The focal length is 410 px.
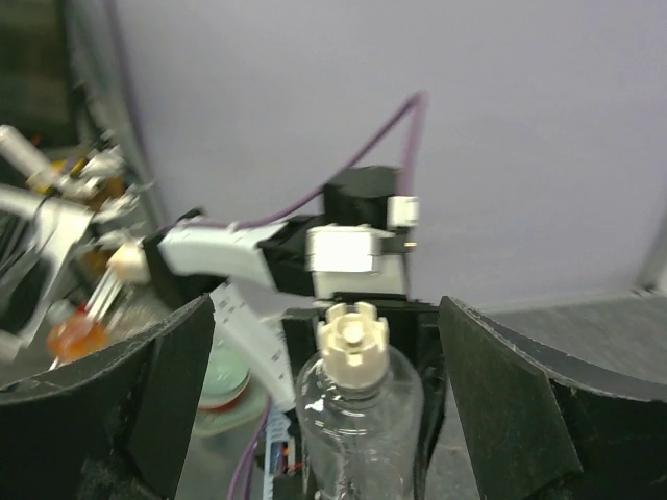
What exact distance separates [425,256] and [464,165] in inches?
8.19

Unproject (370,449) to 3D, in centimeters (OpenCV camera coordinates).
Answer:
(2.0, 10.0, 20.5)

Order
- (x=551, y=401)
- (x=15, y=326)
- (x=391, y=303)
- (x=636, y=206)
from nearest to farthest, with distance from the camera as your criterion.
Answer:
(x=551, y=401) → (x=391, y=303) → (x=15, y=326) → (x=636, y=206)

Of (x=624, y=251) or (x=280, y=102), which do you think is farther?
(x=624, y=251)

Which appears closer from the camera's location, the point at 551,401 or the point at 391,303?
the point at 551,401

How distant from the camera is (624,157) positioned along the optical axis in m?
0.756

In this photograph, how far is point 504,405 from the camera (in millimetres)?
94

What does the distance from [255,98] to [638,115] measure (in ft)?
2.178

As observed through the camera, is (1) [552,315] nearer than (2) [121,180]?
No

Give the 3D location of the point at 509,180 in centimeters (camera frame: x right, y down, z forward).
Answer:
(33.5, -13.3, 76.5)

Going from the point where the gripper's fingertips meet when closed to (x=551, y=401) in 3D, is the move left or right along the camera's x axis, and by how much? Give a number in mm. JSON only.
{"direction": "right", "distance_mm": 42}

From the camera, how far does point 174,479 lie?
0.364 feet

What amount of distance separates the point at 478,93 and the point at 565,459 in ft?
2.287

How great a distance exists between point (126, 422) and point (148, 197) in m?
0.690

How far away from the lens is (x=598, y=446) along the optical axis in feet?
0.201

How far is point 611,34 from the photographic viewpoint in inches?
24.82

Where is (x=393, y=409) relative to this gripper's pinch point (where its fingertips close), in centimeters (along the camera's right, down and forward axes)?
(3.2, 5.8, 5.1)

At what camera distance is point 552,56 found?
0.643 meters

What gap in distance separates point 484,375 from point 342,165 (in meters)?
0.646

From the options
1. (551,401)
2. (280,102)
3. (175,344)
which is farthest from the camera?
(280,102)

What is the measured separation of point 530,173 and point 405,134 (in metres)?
0.259

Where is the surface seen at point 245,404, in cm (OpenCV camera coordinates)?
(-14.7, 26.2, 69.2)

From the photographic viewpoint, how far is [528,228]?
83.3 cm

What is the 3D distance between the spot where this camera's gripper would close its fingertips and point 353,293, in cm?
12.6

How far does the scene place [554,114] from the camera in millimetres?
697

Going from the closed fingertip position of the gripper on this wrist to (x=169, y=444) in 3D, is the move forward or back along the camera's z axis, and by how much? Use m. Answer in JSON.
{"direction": "back", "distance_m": 0.042}

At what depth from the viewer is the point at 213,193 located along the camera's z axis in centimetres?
73.8
